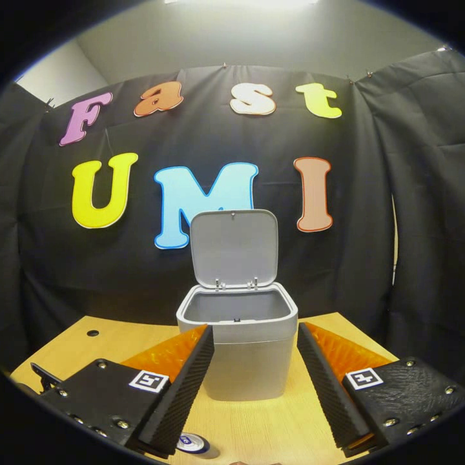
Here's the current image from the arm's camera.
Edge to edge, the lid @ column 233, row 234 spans 186 mm.
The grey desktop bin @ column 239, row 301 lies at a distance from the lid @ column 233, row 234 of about 172 mm.
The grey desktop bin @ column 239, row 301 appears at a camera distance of 448 mm.
